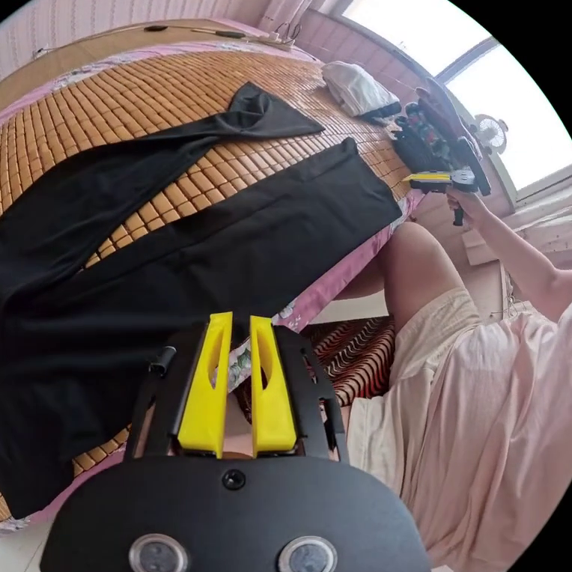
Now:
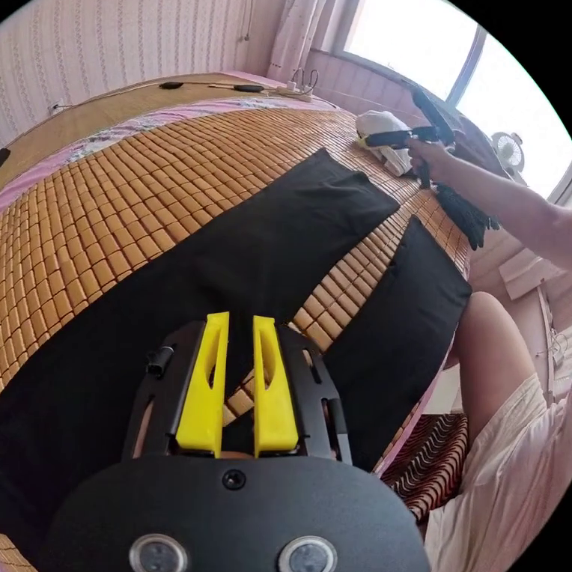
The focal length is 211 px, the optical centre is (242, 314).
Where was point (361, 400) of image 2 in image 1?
[265, 243]
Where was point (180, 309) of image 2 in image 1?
[125, 168]
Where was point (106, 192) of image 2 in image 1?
[83, 107]
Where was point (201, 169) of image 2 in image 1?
[163, 90]
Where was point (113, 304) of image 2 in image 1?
[77, 170]
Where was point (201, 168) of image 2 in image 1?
[164, 89]
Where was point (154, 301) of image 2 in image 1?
[108, 165]
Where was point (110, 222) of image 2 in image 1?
[84, 125]
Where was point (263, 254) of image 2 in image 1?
[196, 140]
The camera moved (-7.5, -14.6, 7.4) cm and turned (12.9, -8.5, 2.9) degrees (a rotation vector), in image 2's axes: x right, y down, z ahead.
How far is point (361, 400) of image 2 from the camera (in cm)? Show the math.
Same point in image 1: (265, 243)
Lens distortion: too large to triangulate
Depth: about 22.6 cm
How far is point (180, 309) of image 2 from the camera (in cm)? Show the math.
Same point in image 1: (125, 168)
Lens distortion: too large to triangulate
Depth: about 24.1 cm
